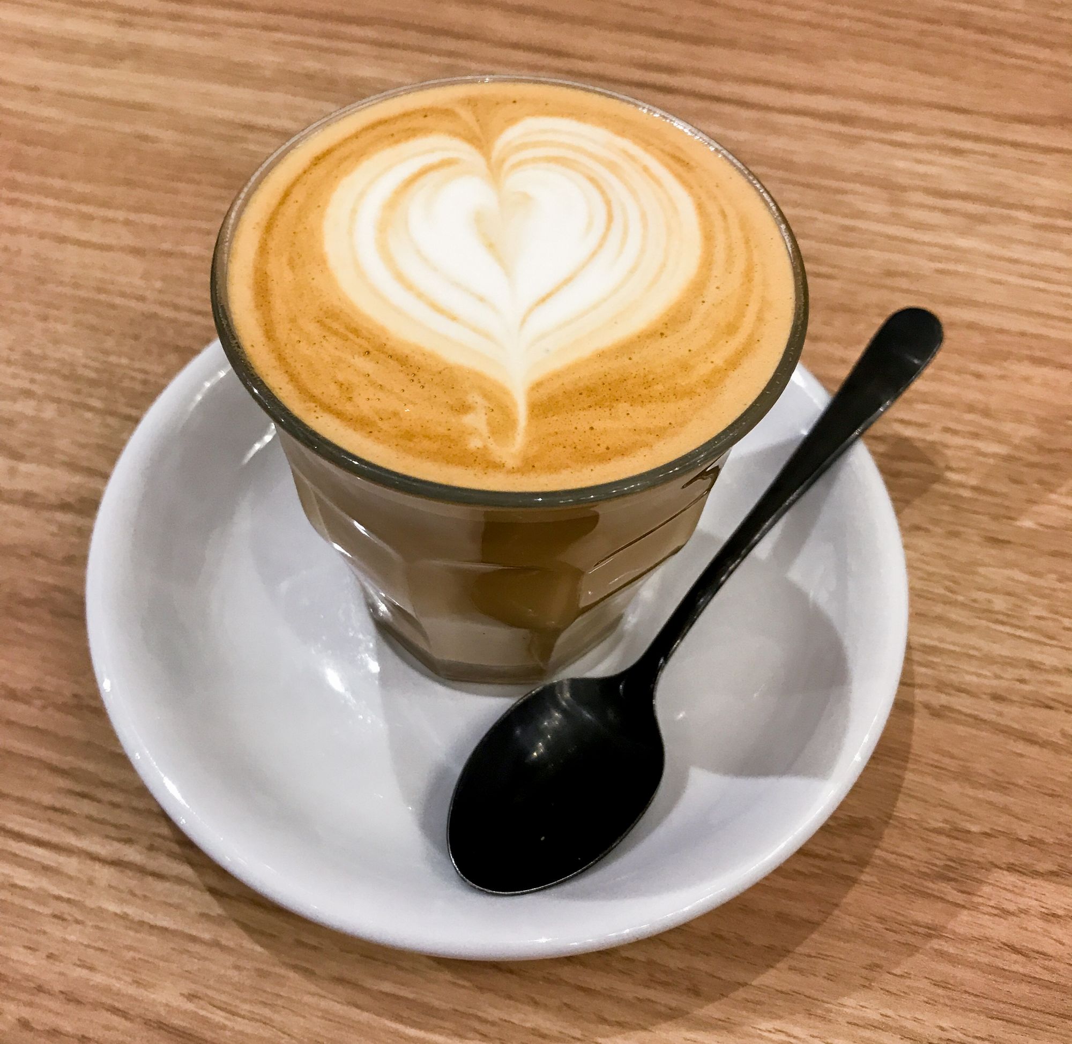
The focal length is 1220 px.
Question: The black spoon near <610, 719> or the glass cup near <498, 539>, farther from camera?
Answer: the black spoon

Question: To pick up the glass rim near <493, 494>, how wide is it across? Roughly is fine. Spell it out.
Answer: three inches

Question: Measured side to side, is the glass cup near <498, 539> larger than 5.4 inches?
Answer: no

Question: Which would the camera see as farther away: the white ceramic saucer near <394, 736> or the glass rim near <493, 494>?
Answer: the white ceramic saucer

